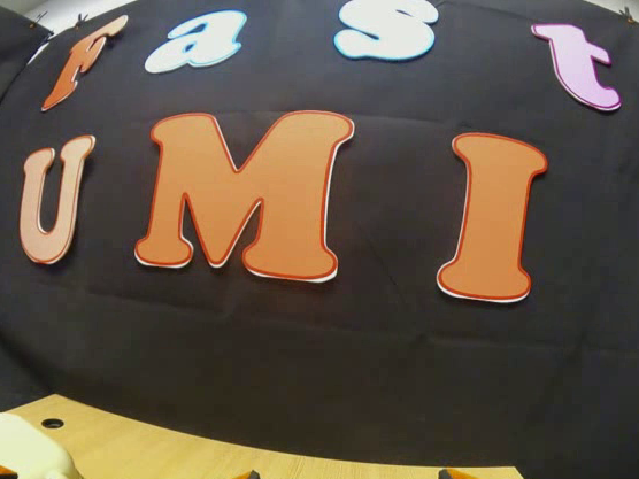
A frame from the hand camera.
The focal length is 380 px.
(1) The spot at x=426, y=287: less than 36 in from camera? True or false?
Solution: True
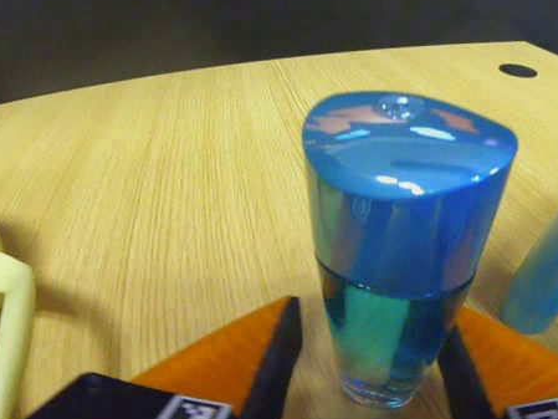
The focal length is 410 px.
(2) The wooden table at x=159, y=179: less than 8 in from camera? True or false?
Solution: False
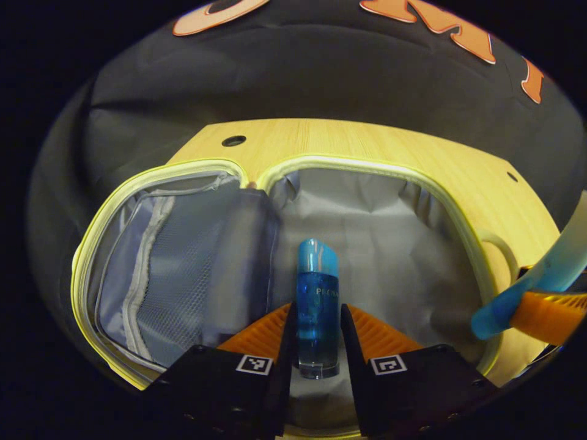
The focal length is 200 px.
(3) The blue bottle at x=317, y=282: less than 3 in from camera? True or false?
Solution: False
